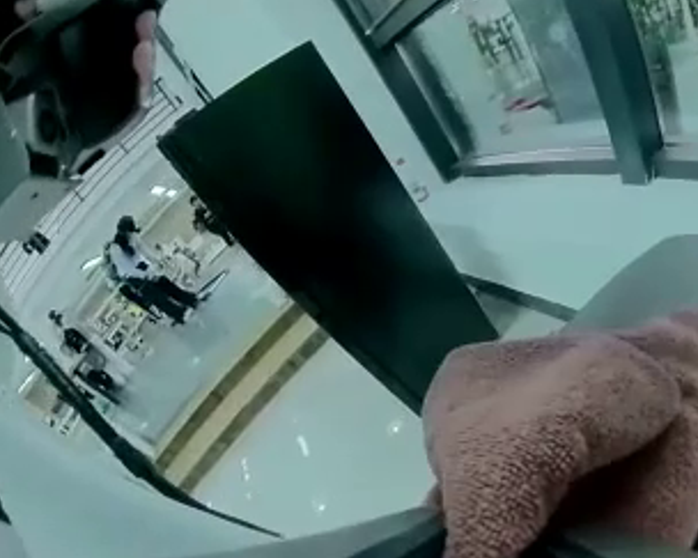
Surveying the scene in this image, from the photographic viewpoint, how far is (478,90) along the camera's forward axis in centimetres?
119.9

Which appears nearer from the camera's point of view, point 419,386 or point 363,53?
point 419,386

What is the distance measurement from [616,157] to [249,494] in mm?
2030

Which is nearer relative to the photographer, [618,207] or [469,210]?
[618,207]

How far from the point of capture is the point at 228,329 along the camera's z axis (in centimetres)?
288.7

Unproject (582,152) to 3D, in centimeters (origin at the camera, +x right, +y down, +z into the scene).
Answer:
(65.9, -41.6, 87.1)

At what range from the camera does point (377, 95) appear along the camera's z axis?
4.593ft

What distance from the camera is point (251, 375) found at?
2.277 metres

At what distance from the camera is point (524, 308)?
3.881ft

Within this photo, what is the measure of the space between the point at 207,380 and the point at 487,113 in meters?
2.372

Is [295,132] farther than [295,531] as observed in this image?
No

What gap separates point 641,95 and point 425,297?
0.780 m

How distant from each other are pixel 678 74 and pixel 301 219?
0.922 metres

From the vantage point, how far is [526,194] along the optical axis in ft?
3.285

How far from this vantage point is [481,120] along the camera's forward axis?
1.309 meters

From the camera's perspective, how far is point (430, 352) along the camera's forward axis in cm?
105.4

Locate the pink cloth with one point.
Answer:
(577,435)

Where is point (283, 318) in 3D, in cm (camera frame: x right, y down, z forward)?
(-42.5, 24.5, 236.7)
